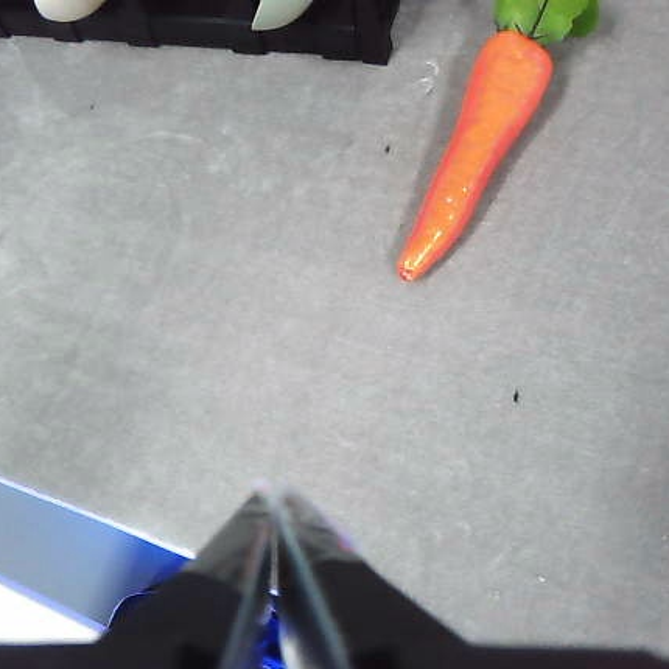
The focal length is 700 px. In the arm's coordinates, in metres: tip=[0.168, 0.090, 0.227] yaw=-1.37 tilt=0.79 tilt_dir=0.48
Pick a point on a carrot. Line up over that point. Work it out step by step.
Carrot: pixel (514, 69)
Where the gripper would land: (395, 597)
Gap right in the image ≈ 0.079 m
Gap up in the image ≈ 0.253 m
Image right, in the arm's axes = (cos(yaw), sin(yaw)) = (cos(-1.37), sin(-1.37)) = (0.199, -0.980)
Image up, in the arm's axes = (-sin(yaw), cos(yaw)) = (0.980, 0.199)
Move = gap right * image right + gap up * image up = 0.079 * (0.199, -0.980) + 0.253 * (0.980, 0.199) = (0.264, -0.027) m
New position = tip + move = (0.168, 0.090) + (0.264, -0.027) = (0.432, 0.063) m
Distance to move = sqrt(0.264^2 + (-0.027)^2) = 0.265 m
Lined up before the move (within 0.02 m)? 0.265 >= 0.02, so no
